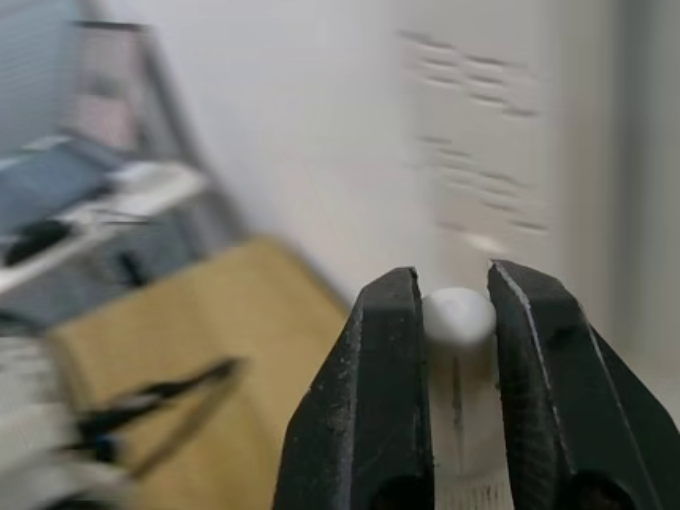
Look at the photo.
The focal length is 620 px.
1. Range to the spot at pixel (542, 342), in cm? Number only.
7.2
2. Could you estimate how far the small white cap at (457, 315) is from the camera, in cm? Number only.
8.9
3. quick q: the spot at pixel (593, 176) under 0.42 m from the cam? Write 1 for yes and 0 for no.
1
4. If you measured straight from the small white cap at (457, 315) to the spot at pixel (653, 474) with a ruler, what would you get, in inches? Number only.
1.4
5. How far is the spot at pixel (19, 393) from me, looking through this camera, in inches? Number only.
9.1
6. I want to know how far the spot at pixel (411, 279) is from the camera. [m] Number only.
0.089
